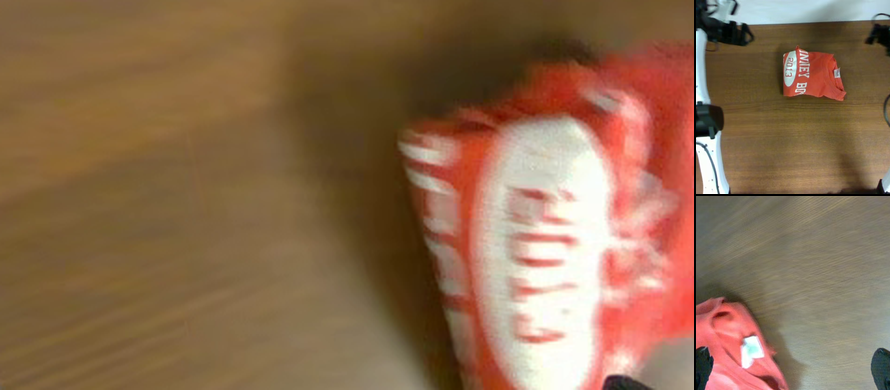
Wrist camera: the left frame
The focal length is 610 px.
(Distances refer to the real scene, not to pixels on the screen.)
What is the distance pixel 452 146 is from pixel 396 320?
0.355 feet

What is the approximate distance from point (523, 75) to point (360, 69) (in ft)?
0.36

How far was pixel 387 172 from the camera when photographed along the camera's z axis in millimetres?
350

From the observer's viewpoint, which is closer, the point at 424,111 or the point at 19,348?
the point at 19,348

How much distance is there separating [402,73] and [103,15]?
169 mm

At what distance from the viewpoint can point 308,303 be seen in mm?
324

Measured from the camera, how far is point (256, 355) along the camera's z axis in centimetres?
31.0

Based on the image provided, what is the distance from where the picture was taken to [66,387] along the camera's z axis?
276mm

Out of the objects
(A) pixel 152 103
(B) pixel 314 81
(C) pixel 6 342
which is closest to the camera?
(C) pixel 6 342

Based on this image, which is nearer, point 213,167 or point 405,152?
point 213,167

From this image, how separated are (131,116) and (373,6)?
6.12 inches

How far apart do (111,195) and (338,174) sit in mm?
121

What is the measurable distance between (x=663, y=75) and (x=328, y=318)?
0.22 metres

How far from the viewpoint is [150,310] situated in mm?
294

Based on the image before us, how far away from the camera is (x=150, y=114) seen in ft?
1.00

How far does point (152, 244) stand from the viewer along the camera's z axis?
29.8 centimetres

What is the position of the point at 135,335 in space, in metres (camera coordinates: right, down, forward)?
(-0.104, 0.069, 0.290)

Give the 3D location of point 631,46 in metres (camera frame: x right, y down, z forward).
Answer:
(0.194, -0.102, 0.428)

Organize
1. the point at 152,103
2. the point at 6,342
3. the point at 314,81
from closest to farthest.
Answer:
1. the point at 6,342
2. the point at 152,103
3. the point at 314,81

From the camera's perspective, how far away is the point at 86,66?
296 mm

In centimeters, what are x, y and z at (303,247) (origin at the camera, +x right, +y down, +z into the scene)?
(-2.4, 2.8, 32.6)

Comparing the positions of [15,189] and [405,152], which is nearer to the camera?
[15,189]

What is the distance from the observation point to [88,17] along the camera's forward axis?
30.0 cm
